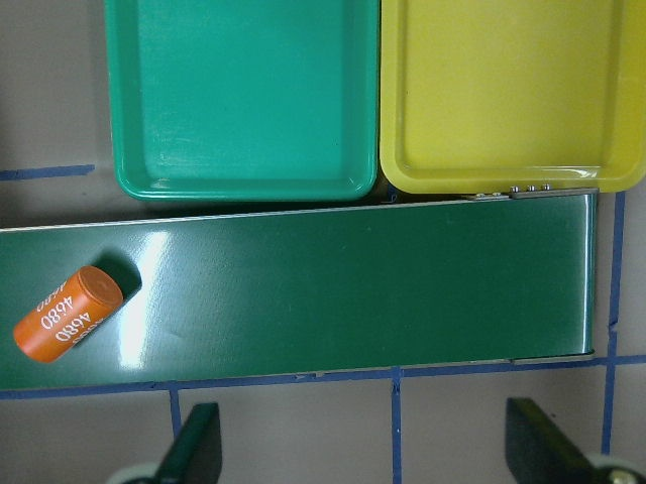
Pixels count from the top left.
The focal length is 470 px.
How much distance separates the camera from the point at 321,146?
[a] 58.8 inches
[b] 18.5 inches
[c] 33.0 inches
[b] 18.5 inches
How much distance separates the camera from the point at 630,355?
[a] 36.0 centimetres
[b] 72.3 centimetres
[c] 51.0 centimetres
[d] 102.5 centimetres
[c] 51.0 centimetres
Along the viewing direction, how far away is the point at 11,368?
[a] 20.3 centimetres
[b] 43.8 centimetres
[b] 43.8 centimetres
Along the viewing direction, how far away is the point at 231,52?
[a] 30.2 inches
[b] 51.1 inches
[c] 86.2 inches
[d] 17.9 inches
[d] 17.9 inches
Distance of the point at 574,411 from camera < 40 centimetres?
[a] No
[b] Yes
[a] No
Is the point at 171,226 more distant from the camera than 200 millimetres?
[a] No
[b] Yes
[b] Yes
